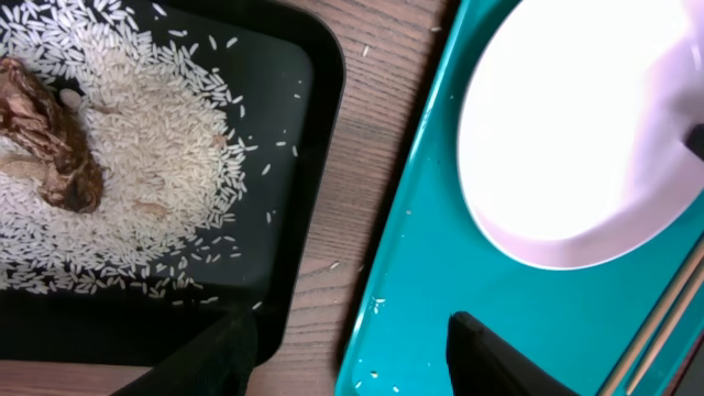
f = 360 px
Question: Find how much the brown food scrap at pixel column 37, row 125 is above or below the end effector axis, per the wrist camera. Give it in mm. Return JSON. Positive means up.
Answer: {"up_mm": 33}

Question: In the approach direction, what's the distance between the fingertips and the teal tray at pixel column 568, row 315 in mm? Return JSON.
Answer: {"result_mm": 145}

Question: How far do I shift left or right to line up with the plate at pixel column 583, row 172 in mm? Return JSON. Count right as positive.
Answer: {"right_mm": 155}

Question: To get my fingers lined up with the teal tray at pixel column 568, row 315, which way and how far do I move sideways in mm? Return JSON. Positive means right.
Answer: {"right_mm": 174}

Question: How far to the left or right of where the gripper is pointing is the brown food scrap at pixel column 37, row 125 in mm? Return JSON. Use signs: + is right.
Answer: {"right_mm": -136}

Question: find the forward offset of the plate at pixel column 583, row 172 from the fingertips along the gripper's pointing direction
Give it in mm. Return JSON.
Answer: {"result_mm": 152}

